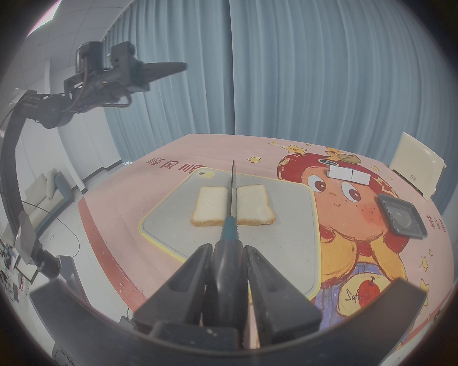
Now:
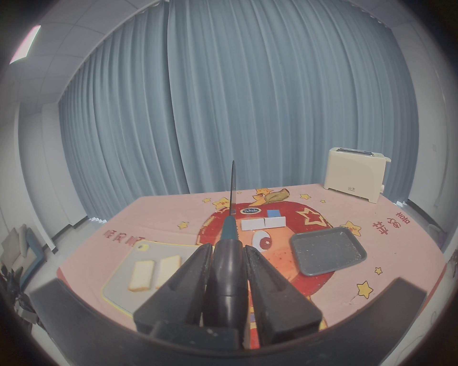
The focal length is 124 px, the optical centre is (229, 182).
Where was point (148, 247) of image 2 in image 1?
[213, 174]
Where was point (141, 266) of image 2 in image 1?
[208, 193]
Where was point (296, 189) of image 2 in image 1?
[365, 159]
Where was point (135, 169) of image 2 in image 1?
[179, 113]
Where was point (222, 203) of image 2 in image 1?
[293, 149]
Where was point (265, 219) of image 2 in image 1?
[353, 171]
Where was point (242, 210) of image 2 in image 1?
[319, 160]
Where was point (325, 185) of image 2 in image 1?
[390, 166]
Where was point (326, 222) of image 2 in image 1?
[397, 196]
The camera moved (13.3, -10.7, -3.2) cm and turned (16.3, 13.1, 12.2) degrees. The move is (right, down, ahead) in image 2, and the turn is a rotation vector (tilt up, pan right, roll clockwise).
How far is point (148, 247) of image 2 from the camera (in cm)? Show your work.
Match in image 1: (213, 174)
Lens distortion: too large to triangulate
Depth: about 27.9 cm
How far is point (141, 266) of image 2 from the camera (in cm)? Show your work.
Match in image 1: (208, 193)
Lens distortion: too large to triangulate
Depth: about 21.0 cm
